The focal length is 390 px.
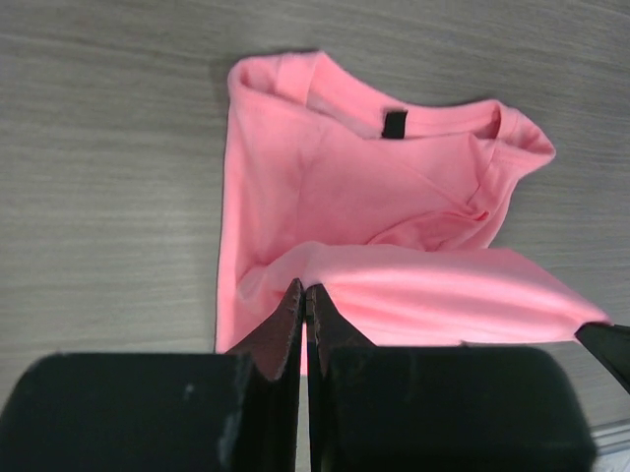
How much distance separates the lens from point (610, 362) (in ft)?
0.759

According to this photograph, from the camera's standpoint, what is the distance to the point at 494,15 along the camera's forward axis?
0.841 ft

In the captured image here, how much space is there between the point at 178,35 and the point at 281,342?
0.194m

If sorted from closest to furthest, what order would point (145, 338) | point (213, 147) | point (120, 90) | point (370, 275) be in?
1. point (370, 275)
2. point (120, 90)
3. point (213, 147)
4. point (145, 338)

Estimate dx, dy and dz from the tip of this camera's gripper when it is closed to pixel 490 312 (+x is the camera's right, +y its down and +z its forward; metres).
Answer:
(0.099, 0.023, 0.062)

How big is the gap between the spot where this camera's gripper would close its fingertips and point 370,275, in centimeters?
3.1

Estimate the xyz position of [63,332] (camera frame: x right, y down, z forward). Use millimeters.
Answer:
(-174, 65, 263)

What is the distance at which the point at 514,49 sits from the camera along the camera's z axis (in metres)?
0.271

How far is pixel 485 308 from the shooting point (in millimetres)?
210

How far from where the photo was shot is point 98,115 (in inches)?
8.39

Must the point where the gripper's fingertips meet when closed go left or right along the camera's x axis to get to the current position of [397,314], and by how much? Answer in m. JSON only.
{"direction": "right", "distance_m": 0.043}

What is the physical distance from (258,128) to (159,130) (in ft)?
0.192

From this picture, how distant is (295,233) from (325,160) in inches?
2.09

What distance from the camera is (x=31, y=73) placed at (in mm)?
196

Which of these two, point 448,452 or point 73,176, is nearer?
point 448,452

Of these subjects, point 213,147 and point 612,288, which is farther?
point 612,288

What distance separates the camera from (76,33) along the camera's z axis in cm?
19.5

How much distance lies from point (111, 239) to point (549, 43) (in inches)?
13.16

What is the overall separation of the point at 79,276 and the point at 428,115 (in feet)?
0.851

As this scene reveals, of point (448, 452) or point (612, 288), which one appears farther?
point (612, 288)

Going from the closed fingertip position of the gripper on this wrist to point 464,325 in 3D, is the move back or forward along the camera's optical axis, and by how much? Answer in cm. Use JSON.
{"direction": "forward", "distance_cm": 5.7}

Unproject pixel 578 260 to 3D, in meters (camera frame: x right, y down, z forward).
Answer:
(0.272, 0.023, 0.397)

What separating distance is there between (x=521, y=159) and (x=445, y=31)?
104mm

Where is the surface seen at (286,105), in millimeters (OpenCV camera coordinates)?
(-17, -77, 223)

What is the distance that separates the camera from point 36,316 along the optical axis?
252 millimetres

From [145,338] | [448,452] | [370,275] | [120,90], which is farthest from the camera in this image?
[145,338]

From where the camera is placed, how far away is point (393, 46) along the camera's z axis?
0.245 m
